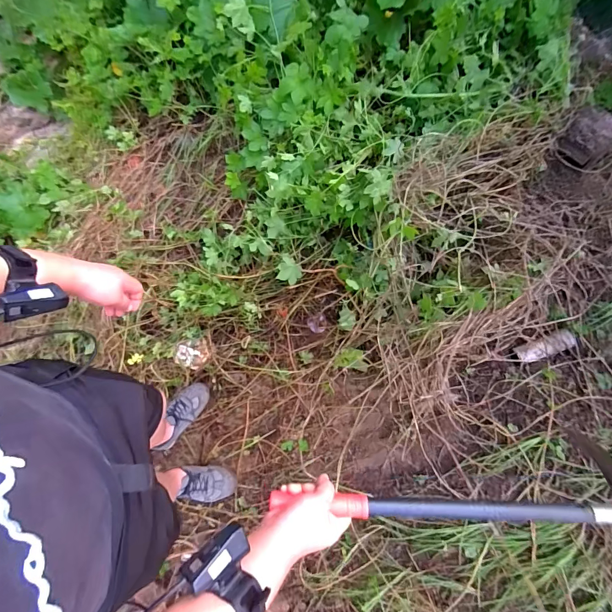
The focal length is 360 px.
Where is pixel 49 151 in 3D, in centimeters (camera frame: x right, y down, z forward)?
(-118.0, -71.0, 163.7)

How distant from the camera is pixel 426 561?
94.0cm

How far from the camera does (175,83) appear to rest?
132.5 cm

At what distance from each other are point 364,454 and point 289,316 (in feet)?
1.55

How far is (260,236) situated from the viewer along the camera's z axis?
1116 millimetres

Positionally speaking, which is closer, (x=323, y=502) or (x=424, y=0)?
(x=323, y=502)

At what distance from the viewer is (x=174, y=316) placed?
1257 mm

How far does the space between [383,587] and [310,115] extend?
4.232 ft

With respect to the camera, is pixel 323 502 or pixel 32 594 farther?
pixel 323 502

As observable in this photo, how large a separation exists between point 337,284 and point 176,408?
658mm

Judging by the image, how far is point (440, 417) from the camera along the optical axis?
0.99 m

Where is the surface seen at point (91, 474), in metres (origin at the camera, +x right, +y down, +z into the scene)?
(-0.191, 0.150, 0.317)

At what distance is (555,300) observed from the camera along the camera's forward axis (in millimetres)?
1041

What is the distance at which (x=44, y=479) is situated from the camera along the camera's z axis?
0.814 feet

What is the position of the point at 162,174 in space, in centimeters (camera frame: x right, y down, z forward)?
(-57.3, -52.3, 141.8)

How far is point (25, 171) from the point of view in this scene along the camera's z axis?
1503 millimetres

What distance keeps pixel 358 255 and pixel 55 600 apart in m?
0.91

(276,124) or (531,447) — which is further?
(276,124)

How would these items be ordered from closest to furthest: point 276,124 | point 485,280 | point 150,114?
point 485,280
point 276,124
point 150,114

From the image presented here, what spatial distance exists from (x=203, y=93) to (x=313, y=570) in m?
1.72

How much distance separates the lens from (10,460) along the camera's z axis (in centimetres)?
21.8

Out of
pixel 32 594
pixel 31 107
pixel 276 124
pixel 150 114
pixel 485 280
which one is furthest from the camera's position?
pixel 31 107

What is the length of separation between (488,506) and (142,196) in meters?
1.43
